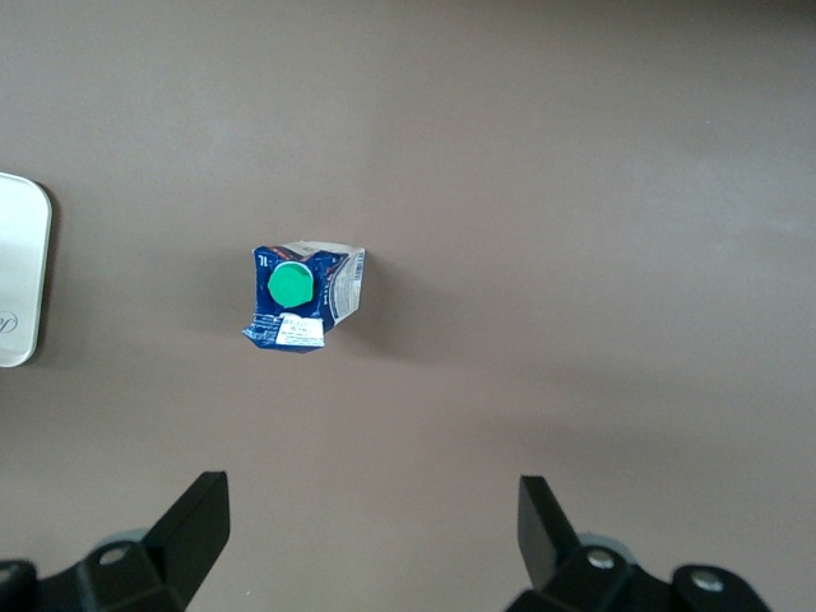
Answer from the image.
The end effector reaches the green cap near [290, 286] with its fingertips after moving 77 millimeters to the left, 52 millimeters up and 211 millimeters forward.
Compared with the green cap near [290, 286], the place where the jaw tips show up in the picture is lower.
